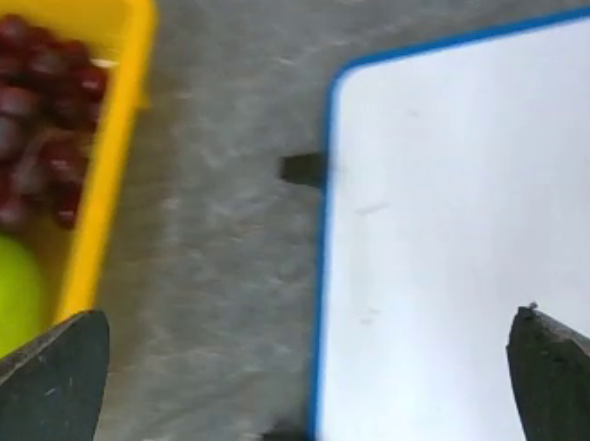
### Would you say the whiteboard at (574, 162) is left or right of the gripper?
right

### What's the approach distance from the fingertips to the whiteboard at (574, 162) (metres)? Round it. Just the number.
0.15

